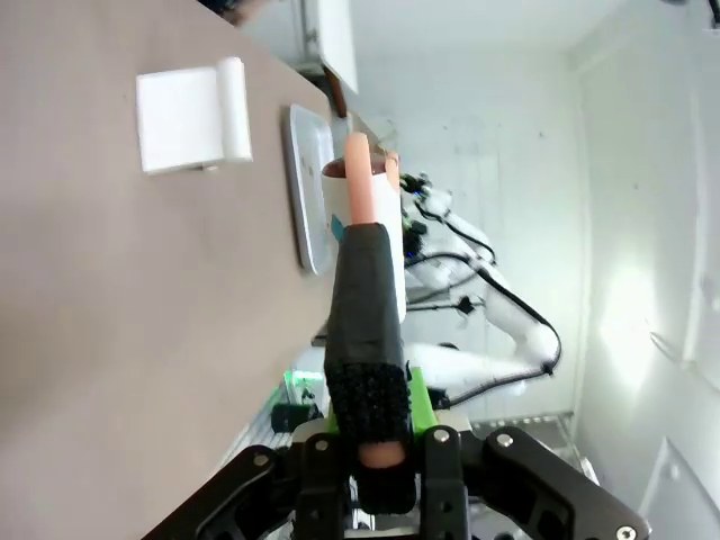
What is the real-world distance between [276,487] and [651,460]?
11.084ft

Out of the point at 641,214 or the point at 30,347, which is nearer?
the point at 30,347

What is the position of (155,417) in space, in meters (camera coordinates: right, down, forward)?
(-0.210, 0.125, 0.351)

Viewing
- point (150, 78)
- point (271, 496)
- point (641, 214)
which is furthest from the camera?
point (641, 214)

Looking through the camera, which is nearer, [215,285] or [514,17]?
[215,285]

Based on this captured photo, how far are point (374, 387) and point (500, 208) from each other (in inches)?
164.81

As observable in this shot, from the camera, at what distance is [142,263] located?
1.150 ft

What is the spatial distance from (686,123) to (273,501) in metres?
2.78

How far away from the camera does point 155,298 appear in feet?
1.21

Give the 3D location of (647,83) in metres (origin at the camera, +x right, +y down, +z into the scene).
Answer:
(1.947, -1.449, 2.094)

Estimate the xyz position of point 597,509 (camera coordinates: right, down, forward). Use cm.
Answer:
(5.3, 5.0, 7.3)

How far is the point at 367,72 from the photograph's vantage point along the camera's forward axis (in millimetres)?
3824

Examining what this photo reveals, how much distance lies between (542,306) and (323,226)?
3.67 metres

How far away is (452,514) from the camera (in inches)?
3.13

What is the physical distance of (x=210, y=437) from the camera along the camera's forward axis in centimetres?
44.6

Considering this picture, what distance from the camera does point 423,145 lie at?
395.4cm

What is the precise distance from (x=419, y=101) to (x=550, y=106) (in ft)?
4.48

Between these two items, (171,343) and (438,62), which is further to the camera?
(438,62)

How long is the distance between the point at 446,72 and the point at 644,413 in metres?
3.64

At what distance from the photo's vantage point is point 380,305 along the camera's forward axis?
4.37 inches

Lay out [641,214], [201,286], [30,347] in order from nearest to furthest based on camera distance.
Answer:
1. [30,347]
2. [201,286]
3. [641,214]

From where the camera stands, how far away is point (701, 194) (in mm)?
1761

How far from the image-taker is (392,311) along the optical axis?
0.11 m
